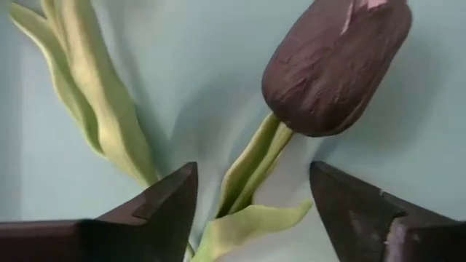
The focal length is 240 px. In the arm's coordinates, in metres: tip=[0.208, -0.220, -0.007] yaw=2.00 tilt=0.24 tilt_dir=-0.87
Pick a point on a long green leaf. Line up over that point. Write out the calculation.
Long green leaf: pixel (259, 220)
Where the gripper would land: (260, 170)
Error right in the image ≈ 0.003 m
Error up in the image ≈ -0.016 m
Image right, in the arm's axes = (cos(yaw), sin(yaw)) = (cos(2.00), sin(2.00)) = (-0.416, 0.909)
Image up, in the arm's axes = (-sin(yaw), cos(yaw)) = (-0.909, -0.416)
Move = error right * image right + error up * image up = 0.003 * (-0.416, 0.909) + (-0.016) * (-0.909, -0.416) = (0.013, 0.009) m
Goal = tip + move = (0.208, -0.220) + (0.013, 0.009) = (0.221, -0.211) m
Length of the move = sqrt(0.013^2 + 0.009^2) = 0.016 m
Lined up to begin with (within 0.02 m)? 0.016 < 0.02, so yes
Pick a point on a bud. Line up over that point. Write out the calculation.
Bud: pixel (329, 64)
Where the gripper would land: (260, 170)
Error right in the image ≈ 0.020 m
Error up in the image ≈ 0.051 m
Image right, in the arm's axes = (cos(yaw), sin(yaw)) = (cos(2.00), sin(2.00)) = (-0.416, 0.909)
Image up, in the arm's axes = (-sin(yaw), cos(yaw)) = (-0.909, -0.416)
Move = error right * image right + error up * image up = 0.020 * (-0.416, 0.909) + 0.051 * (-0.909, -0.416) = (-0.055, -0.003) m
Goal = tip + move = (0.208, -0.220) + (-0.055, -0.003) = (0.153, -0.223) m
Length of the move = sqrt((-0.055)^2 + (-0.003)^2) = 0.055 m
Lined up to begin with (within 0.02 m)? 0.055 >= 0.02, so no
